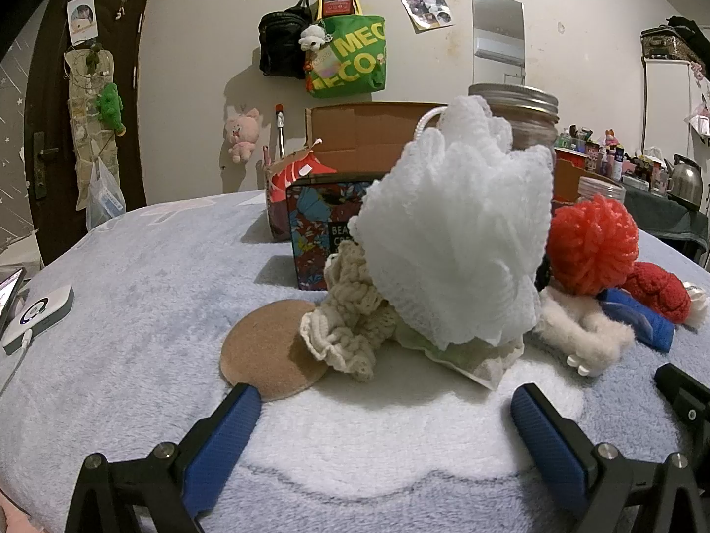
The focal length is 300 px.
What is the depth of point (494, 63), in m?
1.08
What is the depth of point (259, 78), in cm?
103.7
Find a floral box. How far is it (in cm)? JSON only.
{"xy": [321, 234], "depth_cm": 16.7}
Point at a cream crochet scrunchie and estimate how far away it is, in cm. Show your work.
Position in the image: (346, 323)
Endpoints: (325, 297), (396, 327)
Size in pixels = √((396 − 325)² + (327 − 297)²) = 77 px
Actual size ≈ 3.3 cm
Depth = focal length × actual size / size in pixels = 300 × 3.3 / 77 = 12.9 cm
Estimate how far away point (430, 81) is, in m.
1.13
